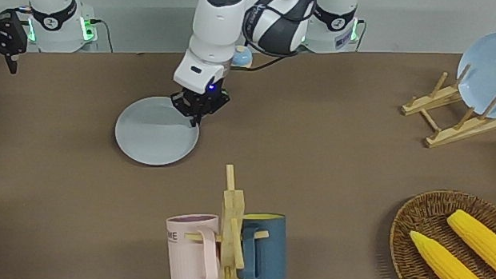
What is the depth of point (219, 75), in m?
0.937
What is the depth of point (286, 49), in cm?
89.8
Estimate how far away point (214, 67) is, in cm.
91.6
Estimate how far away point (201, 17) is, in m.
0.852
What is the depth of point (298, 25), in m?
0.876
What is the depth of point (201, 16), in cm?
85.2
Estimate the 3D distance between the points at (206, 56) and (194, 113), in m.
0.192
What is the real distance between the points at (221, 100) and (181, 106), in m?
0.089
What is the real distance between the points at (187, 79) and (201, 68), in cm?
3.5
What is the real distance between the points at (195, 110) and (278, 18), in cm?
27.8
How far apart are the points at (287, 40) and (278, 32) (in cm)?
2.3
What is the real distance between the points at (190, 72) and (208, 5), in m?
0.134
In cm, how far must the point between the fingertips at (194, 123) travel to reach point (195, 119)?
2.7
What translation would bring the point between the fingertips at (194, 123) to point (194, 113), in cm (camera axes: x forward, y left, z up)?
-4.8, -0.1, 1.9
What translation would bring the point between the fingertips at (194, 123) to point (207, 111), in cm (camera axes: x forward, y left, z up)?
-4.0, -3.0, 2.5
